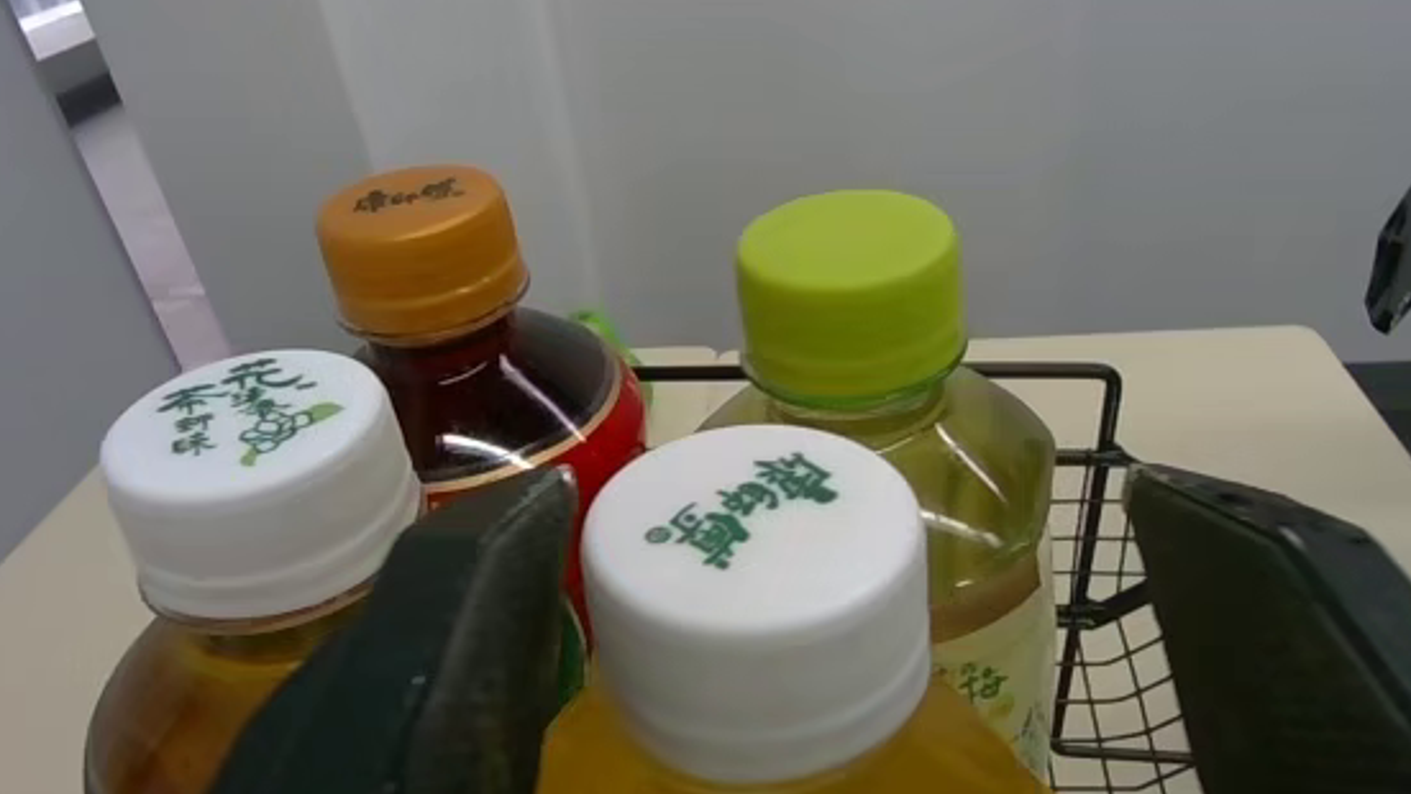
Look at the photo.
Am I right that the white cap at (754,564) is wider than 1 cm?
yes

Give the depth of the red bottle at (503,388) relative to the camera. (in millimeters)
around 160 mm

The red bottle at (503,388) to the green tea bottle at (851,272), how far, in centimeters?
around 6.8 cm

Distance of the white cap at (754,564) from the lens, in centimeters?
around 7.9 cm

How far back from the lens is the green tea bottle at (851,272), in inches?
around 4.6 in

